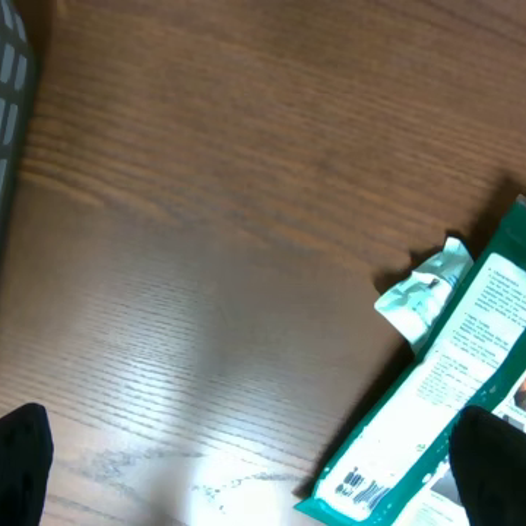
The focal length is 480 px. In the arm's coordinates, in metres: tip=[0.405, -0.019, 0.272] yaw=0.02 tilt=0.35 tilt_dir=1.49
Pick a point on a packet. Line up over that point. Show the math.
Packet: pixel (411, 304)
Spot straight below the gripper: (231, 266)
Offset right in the image ≈ 0.136 m
Offset up in the image ≈ -0.025 m
Image right, in the arm's axes = (cos(yaw), sin(yaw)) = (cos(0.02), sin(0.02)) = (1.000, 0.020)
Image up, in the arm's axes = (-sin(yaw), cos(yaw)) = (-0.020, 1.000)
Move = offset right × image right + offset up × image up = 0.136 × (1.000, 0.020) + (-0.025) × (-0.020, 1.000) = (0.137, -0.022) m
New position = tip + move = (0.405, -0.019) + (0.137, -0.022) = (0.542, -0.041) m
Distance to move = √(0.137² + (-0.022)²) = 0.139 m
Lined up before moving (within 0.02 m)? 0.139 ≥ 0.02, so no
